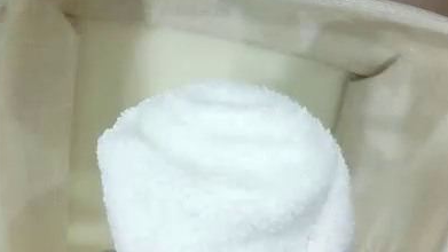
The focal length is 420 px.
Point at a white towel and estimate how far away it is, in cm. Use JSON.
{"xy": [225, 182], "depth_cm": 9.3}
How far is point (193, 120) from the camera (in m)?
0.104
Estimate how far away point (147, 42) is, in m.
0.237
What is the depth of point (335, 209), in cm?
10.0
